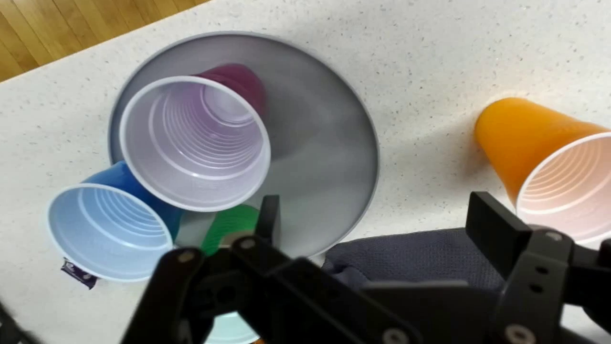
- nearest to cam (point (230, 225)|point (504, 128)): point (504, 128)
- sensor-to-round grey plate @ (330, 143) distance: 13 in
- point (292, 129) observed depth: 13 in
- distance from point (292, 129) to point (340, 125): 2 in
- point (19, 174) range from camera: 15 in
